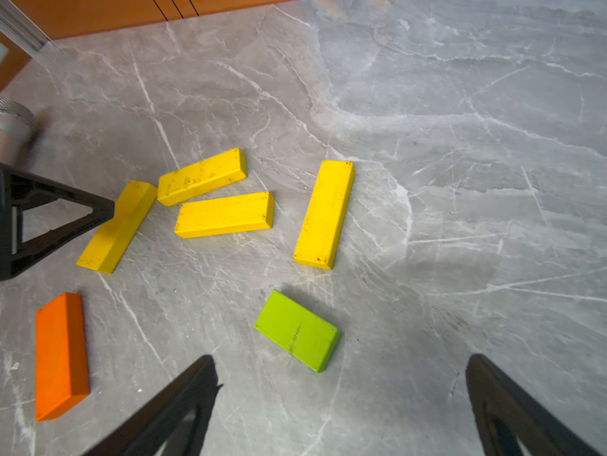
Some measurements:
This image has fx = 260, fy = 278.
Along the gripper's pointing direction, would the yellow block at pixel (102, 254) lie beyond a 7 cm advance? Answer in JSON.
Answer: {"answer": true}
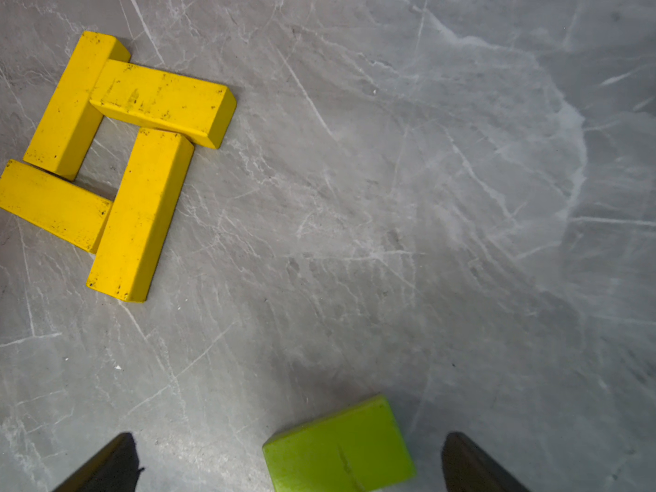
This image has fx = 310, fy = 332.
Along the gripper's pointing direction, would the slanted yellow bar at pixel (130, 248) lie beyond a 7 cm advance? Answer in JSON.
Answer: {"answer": true}
